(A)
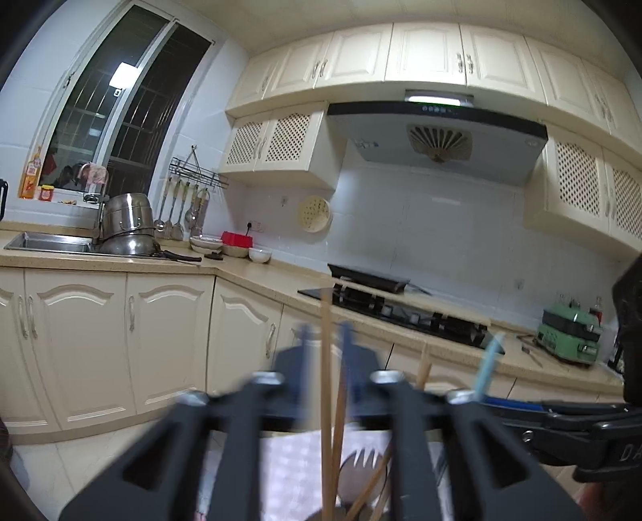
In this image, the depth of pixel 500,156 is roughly 78.2 cm.
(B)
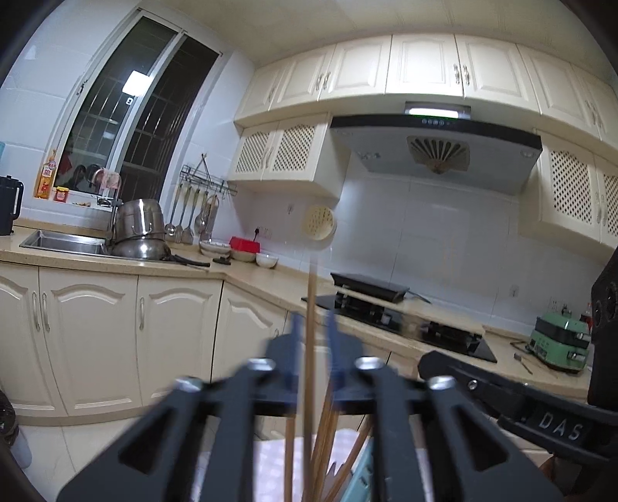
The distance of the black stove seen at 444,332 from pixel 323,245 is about 90.0 cm.
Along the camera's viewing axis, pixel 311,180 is 119.1 cm out.
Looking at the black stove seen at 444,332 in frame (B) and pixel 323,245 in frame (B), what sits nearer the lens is the black stove seen at 444,332 in frame (B).
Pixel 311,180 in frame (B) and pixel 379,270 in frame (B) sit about 60.4 cm from each other.
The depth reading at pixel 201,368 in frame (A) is 107.3 cm.
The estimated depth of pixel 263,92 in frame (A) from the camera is 119.2 cm.
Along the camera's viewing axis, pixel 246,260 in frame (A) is 151.5 cm out.
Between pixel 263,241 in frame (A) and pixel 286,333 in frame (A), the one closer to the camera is pixel 286,333 in frame (A).
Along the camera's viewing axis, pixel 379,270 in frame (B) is 127.8 cm out.
